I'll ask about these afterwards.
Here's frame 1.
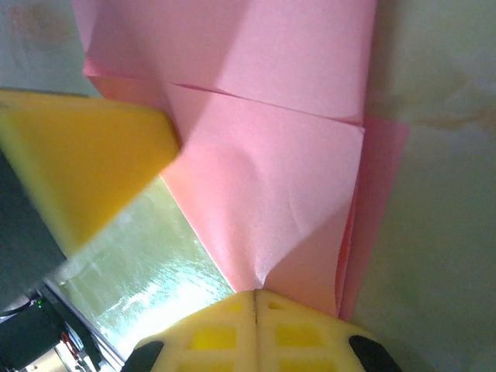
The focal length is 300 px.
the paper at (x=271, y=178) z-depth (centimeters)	7.1
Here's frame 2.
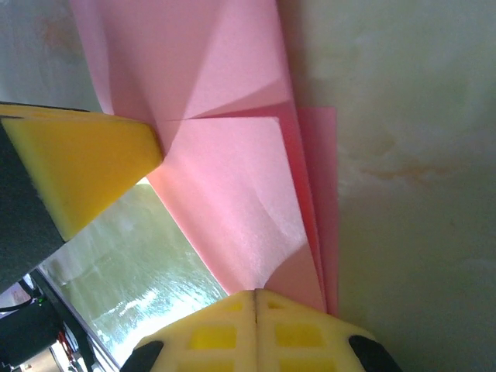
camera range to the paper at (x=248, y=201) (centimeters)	8.3
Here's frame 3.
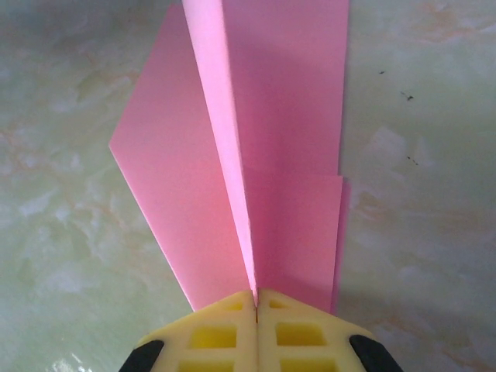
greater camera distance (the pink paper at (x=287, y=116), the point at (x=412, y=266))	pink paper at (x=287, y=116)
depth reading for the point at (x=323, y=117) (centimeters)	12.3
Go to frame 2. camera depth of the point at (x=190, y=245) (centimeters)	11.4
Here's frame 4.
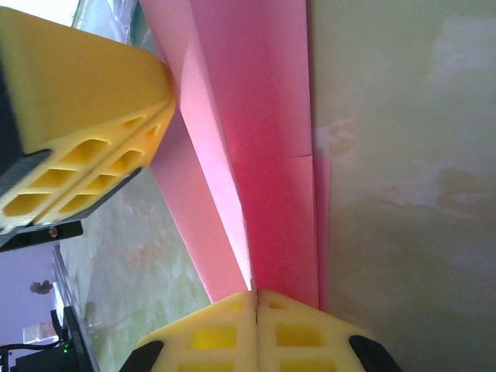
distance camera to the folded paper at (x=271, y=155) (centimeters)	8.8
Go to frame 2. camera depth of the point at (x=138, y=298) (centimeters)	17.4
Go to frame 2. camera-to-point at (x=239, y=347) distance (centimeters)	6.1
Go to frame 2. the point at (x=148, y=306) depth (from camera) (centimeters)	16.7
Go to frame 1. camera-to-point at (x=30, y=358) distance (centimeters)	35.9
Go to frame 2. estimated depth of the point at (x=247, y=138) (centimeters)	7.5
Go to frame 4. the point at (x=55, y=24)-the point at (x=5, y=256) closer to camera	point at (x=55, y=24)
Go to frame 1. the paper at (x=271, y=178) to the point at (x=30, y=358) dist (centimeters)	44.5
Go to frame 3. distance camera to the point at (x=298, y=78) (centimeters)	13.2
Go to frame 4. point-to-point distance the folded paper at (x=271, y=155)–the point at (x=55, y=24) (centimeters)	6.3
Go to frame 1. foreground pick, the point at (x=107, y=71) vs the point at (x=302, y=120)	point at (x=302, y=120)
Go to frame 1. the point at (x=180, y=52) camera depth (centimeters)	7.5
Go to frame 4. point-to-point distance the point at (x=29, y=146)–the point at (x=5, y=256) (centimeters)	67.6
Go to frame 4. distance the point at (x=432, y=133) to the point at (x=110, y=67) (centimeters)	7.8
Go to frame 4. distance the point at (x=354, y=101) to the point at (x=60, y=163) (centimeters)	7.6
